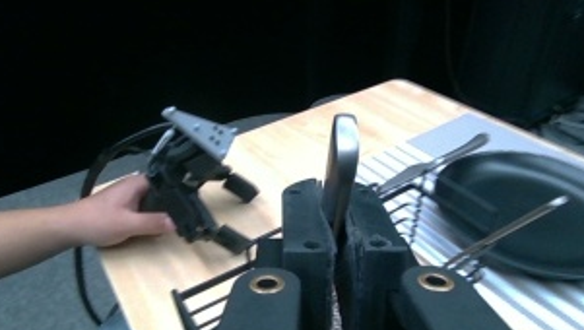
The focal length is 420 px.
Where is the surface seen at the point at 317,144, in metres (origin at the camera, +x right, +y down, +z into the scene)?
(0.037, -0.030, 0.629)

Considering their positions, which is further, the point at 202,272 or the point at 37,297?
the point at 37,297

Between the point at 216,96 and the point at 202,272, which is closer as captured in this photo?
the point at 202,272

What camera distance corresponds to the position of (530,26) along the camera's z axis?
1.493m

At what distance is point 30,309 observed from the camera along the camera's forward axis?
117.6cm

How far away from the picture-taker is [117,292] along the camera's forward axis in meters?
0.413

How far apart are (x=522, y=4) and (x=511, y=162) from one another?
1213mm

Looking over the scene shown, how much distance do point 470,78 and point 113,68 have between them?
135.1 centimetres

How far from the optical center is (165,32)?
1349mm

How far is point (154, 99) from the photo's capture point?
144.4 cm

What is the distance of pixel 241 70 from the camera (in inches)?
61.29

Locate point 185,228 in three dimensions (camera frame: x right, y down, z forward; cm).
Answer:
(-10.5, 6.2, 41.3)

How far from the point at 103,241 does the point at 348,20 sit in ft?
4.723

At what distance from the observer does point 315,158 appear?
60.0cm

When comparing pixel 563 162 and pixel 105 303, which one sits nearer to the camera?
pixel 563 162

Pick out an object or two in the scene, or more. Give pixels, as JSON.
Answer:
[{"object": "flat metal handle", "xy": [342, 171]}]

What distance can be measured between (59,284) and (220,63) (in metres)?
0.883

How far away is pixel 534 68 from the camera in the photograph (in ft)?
5.066
